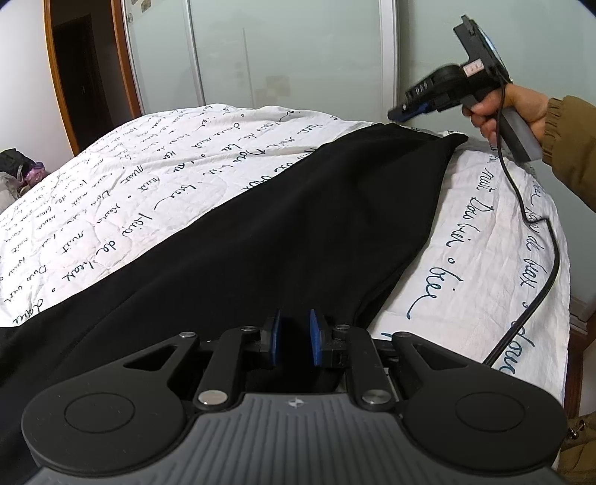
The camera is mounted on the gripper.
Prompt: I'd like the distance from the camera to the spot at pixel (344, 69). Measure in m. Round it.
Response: 0.58

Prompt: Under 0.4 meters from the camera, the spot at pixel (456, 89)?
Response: yes

